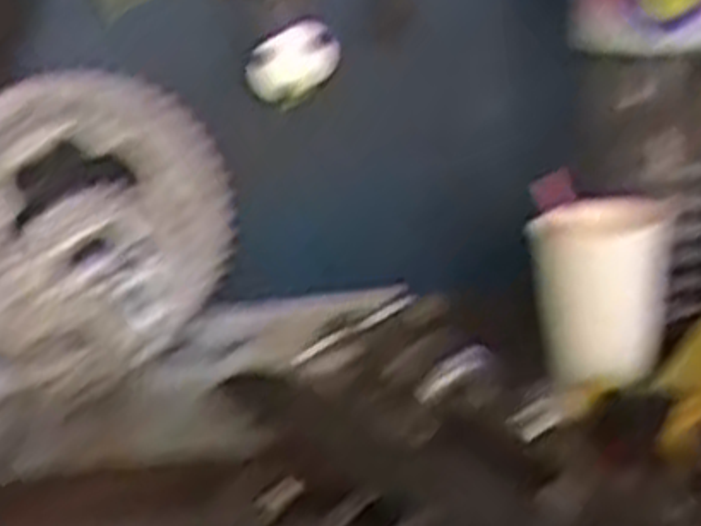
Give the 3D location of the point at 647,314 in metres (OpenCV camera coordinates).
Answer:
(0.172, 0.030, 0.781)

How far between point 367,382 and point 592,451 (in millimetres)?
165

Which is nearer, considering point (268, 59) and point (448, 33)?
point (268, 59)

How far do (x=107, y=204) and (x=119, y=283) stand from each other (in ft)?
0.158

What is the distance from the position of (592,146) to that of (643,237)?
97 millimetres

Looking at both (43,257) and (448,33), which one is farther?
(448,33)

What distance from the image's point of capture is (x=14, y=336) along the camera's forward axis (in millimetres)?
767

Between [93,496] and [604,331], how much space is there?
31.3 centimetres

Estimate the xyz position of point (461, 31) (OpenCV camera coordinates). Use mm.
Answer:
(73, -152, 883)

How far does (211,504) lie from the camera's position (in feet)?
2.039

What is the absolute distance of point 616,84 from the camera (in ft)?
2.585

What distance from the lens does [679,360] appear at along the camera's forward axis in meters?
0.803

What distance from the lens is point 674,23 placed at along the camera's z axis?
29.94 inches

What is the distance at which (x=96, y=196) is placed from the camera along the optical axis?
802mm

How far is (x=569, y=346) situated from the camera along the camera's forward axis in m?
0.789

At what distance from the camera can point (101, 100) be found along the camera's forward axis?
0.828 metres

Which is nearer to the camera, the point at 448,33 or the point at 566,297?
the point at 566,297

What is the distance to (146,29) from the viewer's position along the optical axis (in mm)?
815

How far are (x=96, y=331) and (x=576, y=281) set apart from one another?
0.915 feet

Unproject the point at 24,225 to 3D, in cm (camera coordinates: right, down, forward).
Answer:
(-19.0, -2.2, 77.9)

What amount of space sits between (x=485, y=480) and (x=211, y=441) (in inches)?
6.74
